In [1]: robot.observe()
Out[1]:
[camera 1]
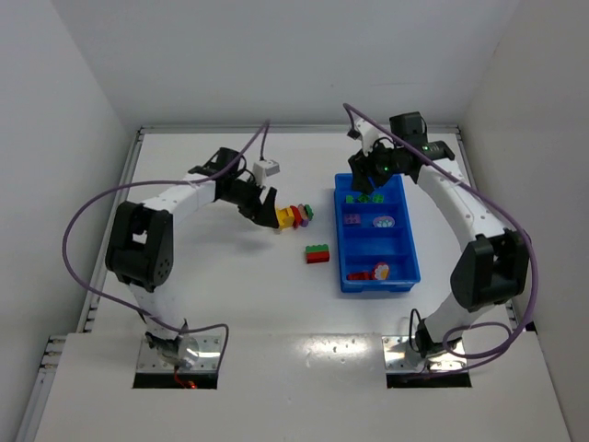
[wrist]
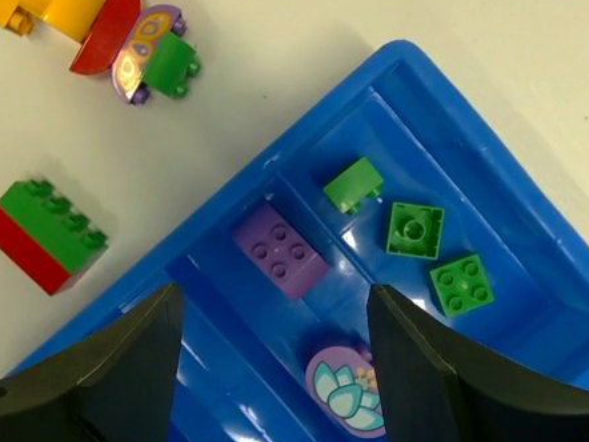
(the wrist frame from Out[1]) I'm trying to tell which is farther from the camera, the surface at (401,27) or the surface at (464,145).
The surface at (401,27).
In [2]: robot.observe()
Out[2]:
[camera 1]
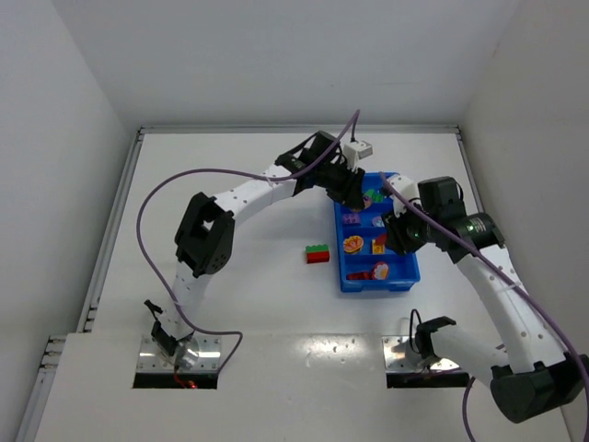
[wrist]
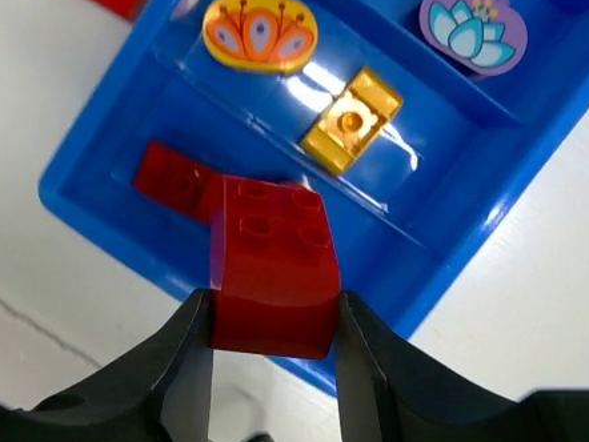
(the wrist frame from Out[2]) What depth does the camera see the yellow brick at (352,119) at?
About 12.1 inches.
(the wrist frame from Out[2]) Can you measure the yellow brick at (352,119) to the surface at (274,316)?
About 7.9 inches.
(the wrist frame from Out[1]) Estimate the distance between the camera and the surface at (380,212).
About 13.2 inches.
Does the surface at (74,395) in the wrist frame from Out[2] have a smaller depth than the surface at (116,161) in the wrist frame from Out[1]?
Yes.
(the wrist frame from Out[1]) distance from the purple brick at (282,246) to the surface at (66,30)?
About 6.8 inches.
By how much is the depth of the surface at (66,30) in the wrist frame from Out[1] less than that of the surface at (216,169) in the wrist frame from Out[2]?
1.8 inches.
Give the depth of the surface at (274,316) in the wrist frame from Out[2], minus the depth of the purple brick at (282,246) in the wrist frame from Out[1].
-7.5 inches.
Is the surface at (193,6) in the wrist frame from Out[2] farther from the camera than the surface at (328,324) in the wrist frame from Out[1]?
No.
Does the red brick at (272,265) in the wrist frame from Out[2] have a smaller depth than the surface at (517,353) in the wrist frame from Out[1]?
Yes.
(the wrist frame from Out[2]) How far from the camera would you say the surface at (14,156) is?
About 13.0 inches.
